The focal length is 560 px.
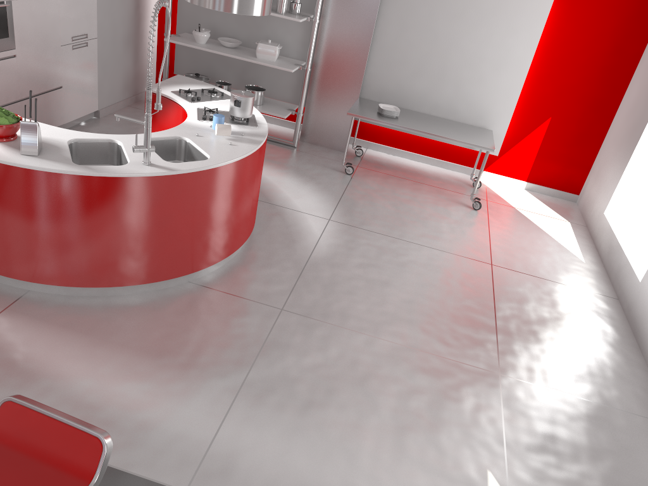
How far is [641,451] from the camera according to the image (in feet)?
10.8

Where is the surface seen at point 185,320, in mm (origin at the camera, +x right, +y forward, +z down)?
(-874, 3549, 490)

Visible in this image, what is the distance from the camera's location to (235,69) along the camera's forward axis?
6667 millimetres

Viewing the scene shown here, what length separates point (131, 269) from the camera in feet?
11.6

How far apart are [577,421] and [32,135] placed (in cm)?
361

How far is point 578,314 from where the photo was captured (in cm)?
450

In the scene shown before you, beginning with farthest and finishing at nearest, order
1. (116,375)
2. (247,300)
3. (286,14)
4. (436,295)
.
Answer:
(286,14) > (436,295) > (247,300) > (116,375)

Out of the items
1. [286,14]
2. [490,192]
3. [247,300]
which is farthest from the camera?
[490,192]

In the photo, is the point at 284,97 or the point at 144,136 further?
the point at 284,97

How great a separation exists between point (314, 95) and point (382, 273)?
2.89 m

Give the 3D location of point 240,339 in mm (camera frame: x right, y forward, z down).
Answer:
(-521, 3489, 600)

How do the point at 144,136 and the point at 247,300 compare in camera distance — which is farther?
the point at 247,300

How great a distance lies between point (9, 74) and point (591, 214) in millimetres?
5839

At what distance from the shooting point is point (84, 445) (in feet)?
5.60

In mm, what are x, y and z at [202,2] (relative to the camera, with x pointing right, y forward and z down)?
(-845, 3914, -1675)

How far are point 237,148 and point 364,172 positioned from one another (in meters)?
2.68

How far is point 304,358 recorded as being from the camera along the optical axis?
345cm

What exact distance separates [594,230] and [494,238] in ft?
4.16

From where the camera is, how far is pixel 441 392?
341cm

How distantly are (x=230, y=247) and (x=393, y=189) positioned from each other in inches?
98.1

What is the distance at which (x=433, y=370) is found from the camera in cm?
358

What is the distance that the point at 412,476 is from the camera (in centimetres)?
283
